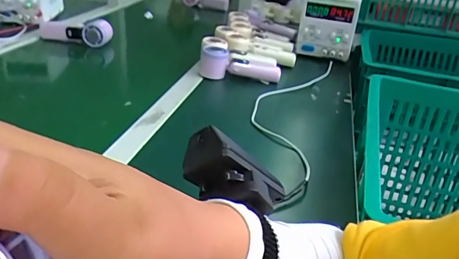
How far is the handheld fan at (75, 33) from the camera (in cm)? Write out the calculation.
Edges: (39, 33), (113, 33)
Real size ≈ 18.3 cm
Size in the image = 113 − 39 = 74 px
Focal length ≈ 400 px
Depth = focal length × real size ÷ size in the image = 400 × 18.3 ÷ 74 = 98.9 cm
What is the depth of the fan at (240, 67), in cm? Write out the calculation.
Edges: (199, 60), (280, 77)
Real size ≈ 17.8 cm
Size in the image = √((280 − 199)² + (77 − 60)²) = 83 px
Depth = focal length × real size ÷ size in the image = 400 × 17.8 ÷ 83 = 85.8 cm
